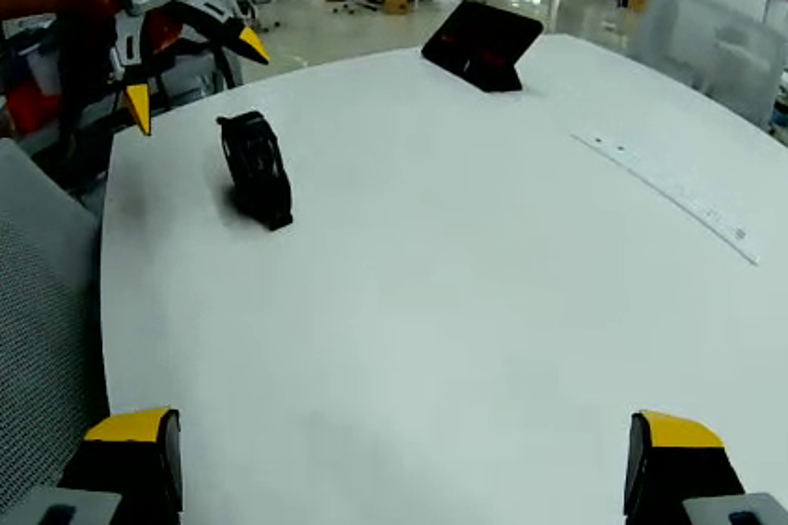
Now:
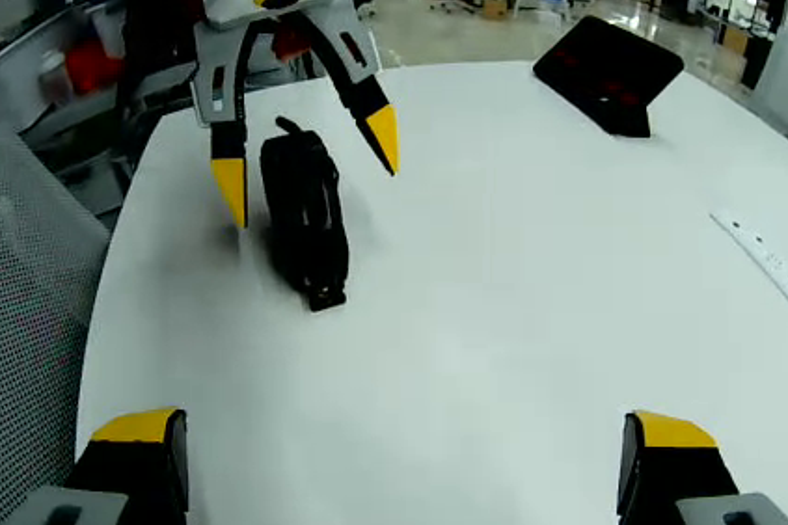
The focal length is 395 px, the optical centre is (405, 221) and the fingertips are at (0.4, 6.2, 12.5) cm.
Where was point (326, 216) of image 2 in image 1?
[273, 163]
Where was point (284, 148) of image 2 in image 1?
[239, 124]
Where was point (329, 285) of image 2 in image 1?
[280, 213]
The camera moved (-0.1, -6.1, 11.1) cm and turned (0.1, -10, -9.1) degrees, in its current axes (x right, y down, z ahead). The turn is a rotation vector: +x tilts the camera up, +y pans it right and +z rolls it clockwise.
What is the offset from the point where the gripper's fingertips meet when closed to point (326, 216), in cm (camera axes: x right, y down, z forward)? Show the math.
In image 1: (273, 163)
Lens distortion: too large to triangulate
Depth by eye ≈ 23.4 cm
Right of the camera = (x − centre x) × depth / focal length = (326 − 405) × 23.4 / 395 = -4.7 cm
Down from the camera = (y − centre y) × depth / focal length = (216 − 221) × 23.4 / 395 = -0.3 cm
From the fingertips = (right, down, depth) − fingertips = (-4.7, -0.3, 23.4) − (0.4, 6.2, 12.5) = (-5.1, -6.5, 10.9) cm
Between the fingers? no
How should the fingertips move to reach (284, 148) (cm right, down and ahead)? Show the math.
In image 1: (239, 124)
Lens distortion: too large to triangulate
Depth by eye ≈ 24.7 cm
Right of the camera ≈ -7.9 cm
Down from the camera ≈ -4.8 cm
From the fingertips = (right, down, depth) − fingertips = (-7.9, -4.8, 24.7) − (0.4, 6.2, 12.5) = (-8.3, -11.0, 12.2) cm
Between the fingers? no
